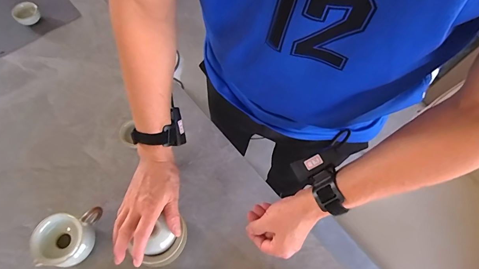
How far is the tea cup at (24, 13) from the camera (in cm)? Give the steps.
Opposite edges: (11, 14), (41, 14)
Actual span ≈ 7.5 cm
Span in pixels = 41 - 11 = 30 px
Focal length ≈ 310 px
Distance from the camera = focal length * actual span / span in pixels = 310 * 7.5 / 30 = 77.5 cm
